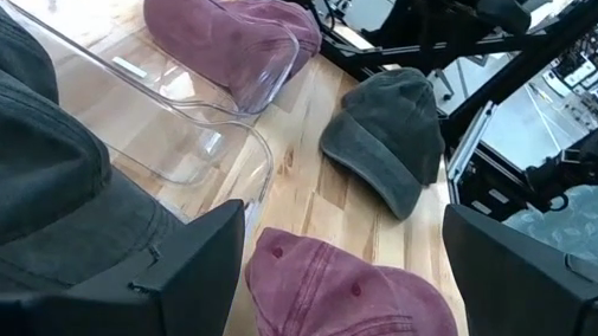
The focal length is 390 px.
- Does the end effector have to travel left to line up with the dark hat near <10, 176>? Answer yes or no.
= yes
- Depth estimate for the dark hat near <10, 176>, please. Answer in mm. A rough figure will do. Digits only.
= 176
